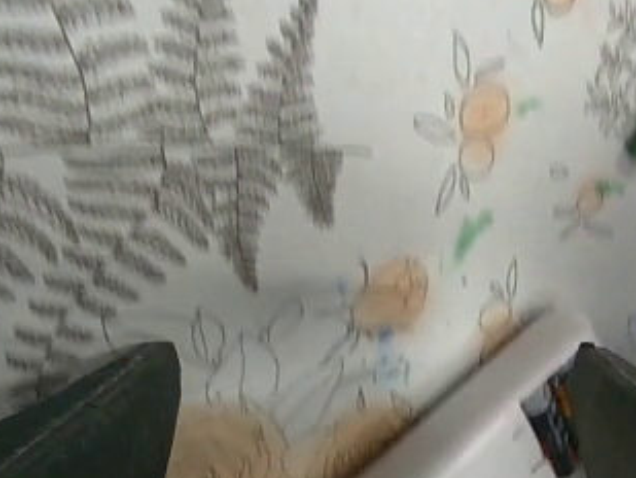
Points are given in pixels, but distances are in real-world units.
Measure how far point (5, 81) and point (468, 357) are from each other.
About 11.8 cm

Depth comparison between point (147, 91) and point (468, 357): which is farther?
Point (468, 357)

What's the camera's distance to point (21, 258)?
About 13.4 cm

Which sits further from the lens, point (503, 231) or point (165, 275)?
Point (503, 231)

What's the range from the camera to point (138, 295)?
About 14.6 cm

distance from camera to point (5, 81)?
About 12.4 cm

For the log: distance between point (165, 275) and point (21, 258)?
About 2.5 cm

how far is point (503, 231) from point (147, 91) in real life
About 8.7 cm

